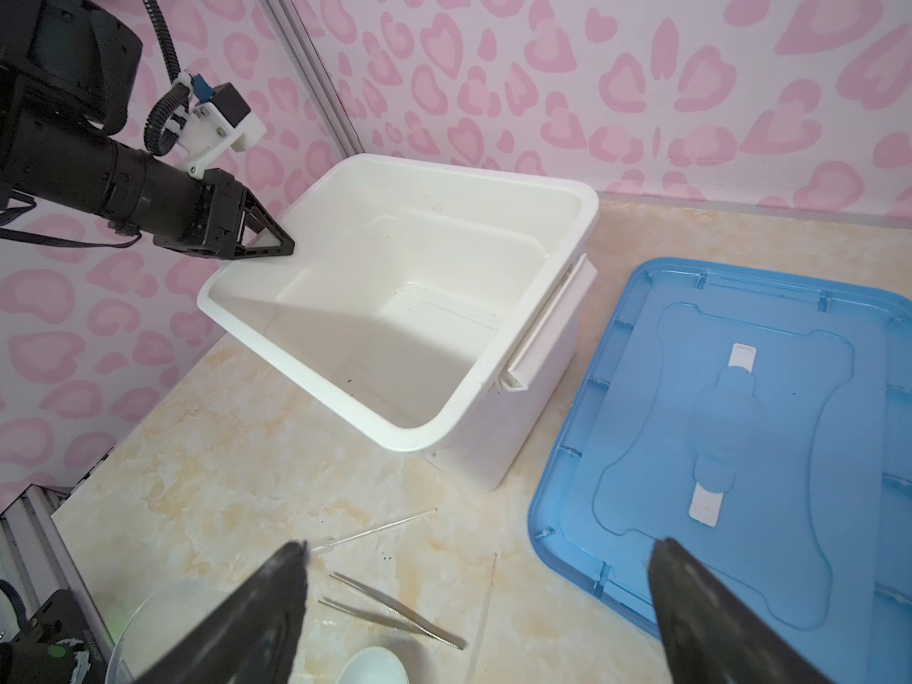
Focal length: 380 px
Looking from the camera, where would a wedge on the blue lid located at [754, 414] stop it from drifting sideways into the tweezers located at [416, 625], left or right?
left
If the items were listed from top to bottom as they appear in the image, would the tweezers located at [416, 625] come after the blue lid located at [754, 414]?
yes
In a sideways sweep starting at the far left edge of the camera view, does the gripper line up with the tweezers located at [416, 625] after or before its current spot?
before
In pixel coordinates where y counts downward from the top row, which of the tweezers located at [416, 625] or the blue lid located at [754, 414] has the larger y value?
the tweezers
